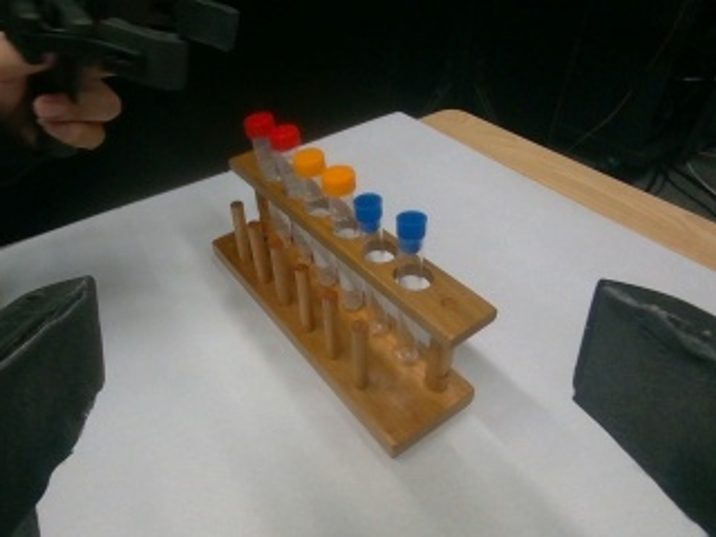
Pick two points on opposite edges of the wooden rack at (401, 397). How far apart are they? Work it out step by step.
Physical size ~ 24.6 cm
Opposite edges: (246, 155), (463, 406)
Size in the image = sqrt((463 - 246)**2 + (406 - 155)**2) = 332 px
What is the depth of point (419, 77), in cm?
151.3
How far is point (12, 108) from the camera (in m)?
0.31
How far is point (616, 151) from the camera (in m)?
1.43
